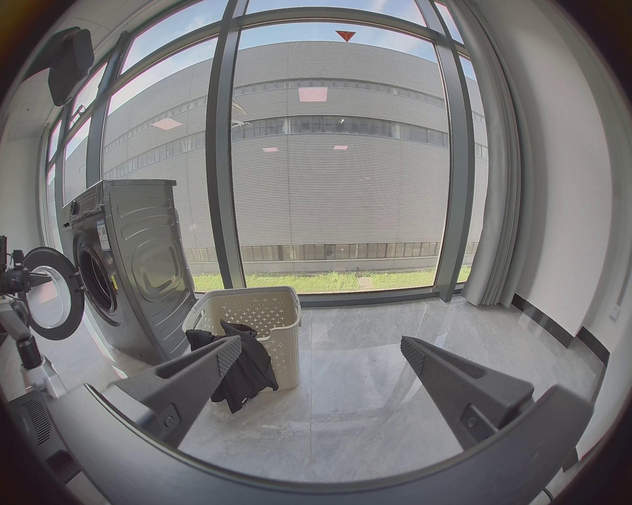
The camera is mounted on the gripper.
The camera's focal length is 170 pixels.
Prompt: Estimate the real-world distance between the surface at (257,219) and the surface at (232,159).
Response: 40.3 centimetres

Prompt: Find the distance between the surface at (372,375) and the surface at (369,209).
Response: 89.3 centimetres

Prompt: Distance from the surface at (226,221) to the surface at (422,314)?
Response: 135.8 centimetres

Prompt: What is the depth value of the surface at (369,209)?
Response: 100.8 centimetres

Prompt: Tell me how far into the scene the surface at (257,219) sits, measured from the camera.
Response: 101.0 centimetres

